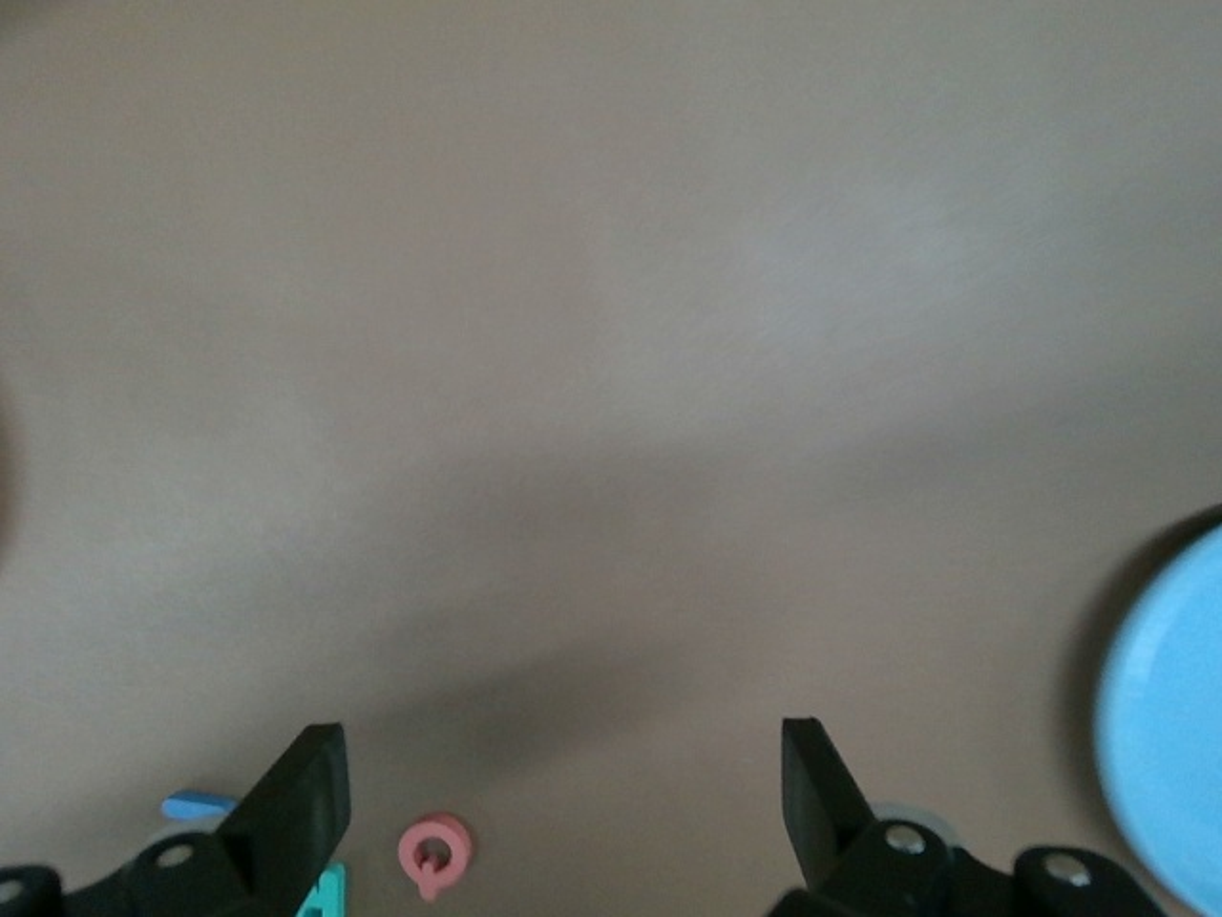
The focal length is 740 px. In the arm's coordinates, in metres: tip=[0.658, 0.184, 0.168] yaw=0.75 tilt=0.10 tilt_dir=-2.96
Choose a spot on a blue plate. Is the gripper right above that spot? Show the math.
Blue plate: pixel (1159, 688)
Going straight down, the gripper lands at: (619, 569)
Gap right in the image ≈ 0.235 m
Gap up in the image ≈ -0.053 m
Image right, in the arm's axes = (cos(yaw), sin(yaw)) = (cos(0.75), sin(0.75)) = (0.732, 0.682)
Image up, in the arm's axes = (-sin(yaw), cos(yaw)) = (-0.682, 0.732)
Move = gap right × image right + gap up × image up = 0.235 × (0.732, 0.682) + (-0.053) × (-0.682, 0.732) = (0.208, 0.121) m
Goal = tip + move = (0.658, 0.184) + (0.208, 0.121) = (0.866, 0.305) m
Distance to move = √(0.208² + 0.121²) = 0.241 m
Lined up (within 0.02 m)? 0.241 ≥ 0.02, so no
